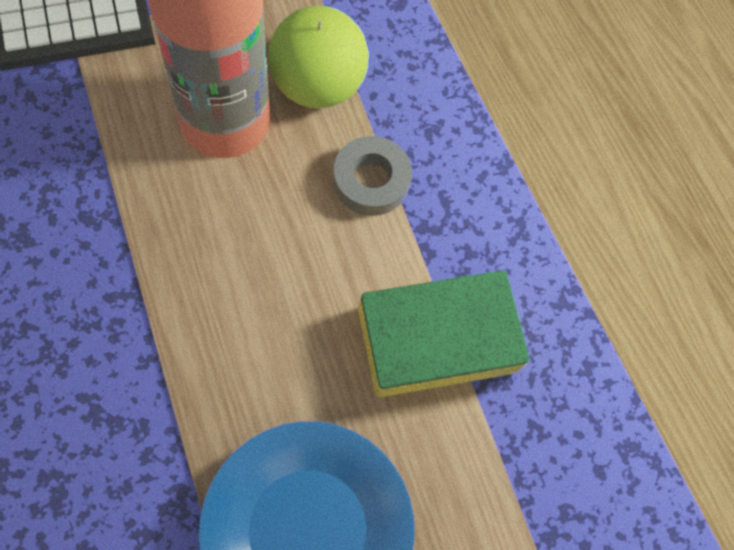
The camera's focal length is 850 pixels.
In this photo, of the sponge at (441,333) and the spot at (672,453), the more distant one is the spot at (672,453).
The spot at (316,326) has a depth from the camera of six hundred sixty millimetres.
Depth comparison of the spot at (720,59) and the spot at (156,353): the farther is the spot at (720,59).
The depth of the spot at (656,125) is one thousand five hundred sixty-seven millimetres.
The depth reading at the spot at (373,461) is six hundred ten millimetres.
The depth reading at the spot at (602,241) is one thousand four hundred seventy-five millimetres.
